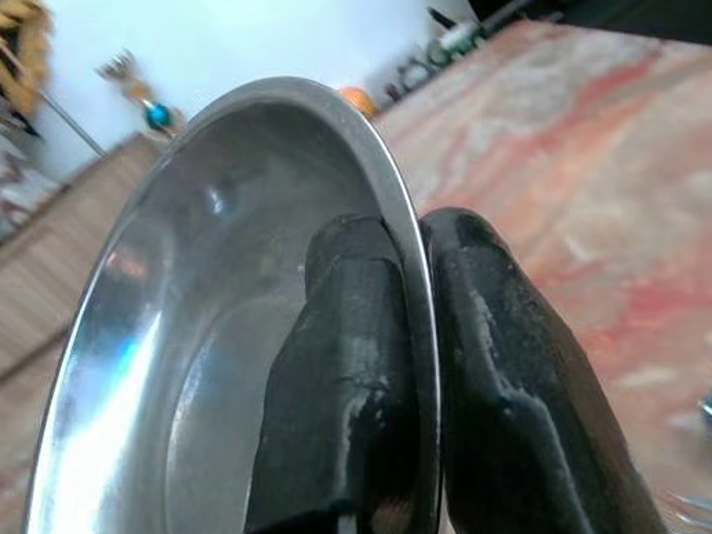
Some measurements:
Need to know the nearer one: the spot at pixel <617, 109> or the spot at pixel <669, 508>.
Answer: The spot at pixel <669, 508>.
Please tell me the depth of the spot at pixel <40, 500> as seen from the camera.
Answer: 19.8 cm.
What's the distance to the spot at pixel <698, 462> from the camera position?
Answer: 18.3 cm.
